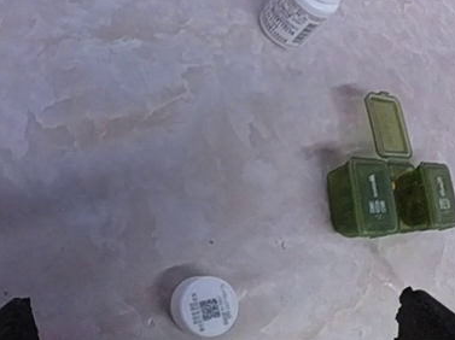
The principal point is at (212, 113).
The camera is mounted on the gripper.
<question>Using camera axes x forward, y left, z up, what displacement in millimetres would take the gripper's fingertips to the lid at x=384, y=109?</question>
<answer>(145, -101, 53)</answer>
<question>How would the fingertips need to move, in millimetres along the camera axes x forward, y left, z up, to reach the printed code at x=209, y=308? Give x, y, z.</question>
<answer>(63, 3, -27)</answer>
